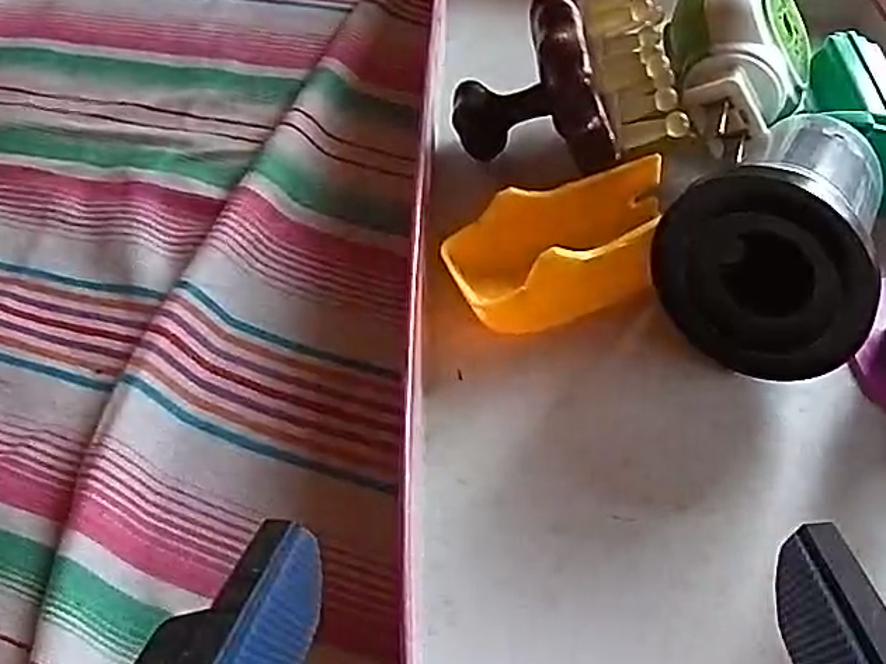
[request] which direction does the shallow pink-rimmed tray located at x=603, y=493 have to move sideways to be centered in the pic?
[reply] Left
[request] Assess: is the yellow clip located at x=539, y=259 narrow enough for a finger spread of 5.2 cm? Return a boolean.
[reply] True
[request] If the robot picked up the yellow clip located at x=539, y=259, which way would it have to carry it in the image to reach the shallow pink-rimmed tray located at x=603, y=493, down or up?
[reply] Down
